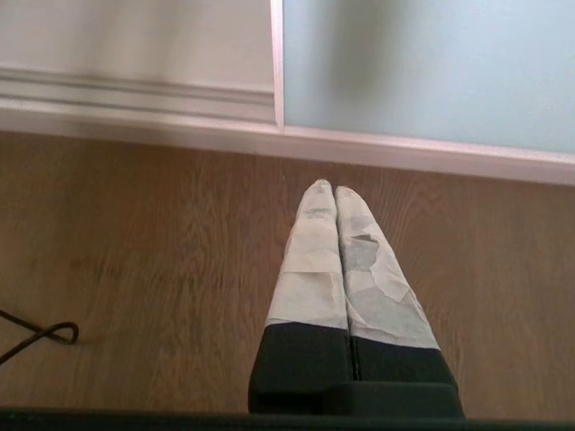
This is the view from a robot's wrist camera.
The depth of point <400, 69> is 21.9in.
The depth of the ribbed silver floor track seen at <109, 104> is 29.2in.
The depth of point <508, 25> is 18.7in.
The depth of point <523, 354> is 25.9in.
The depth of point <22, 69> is 30.2in.
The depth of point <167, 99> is 29.5in.
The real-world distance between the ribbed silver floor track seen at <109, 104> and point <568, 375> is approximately 37.9in.
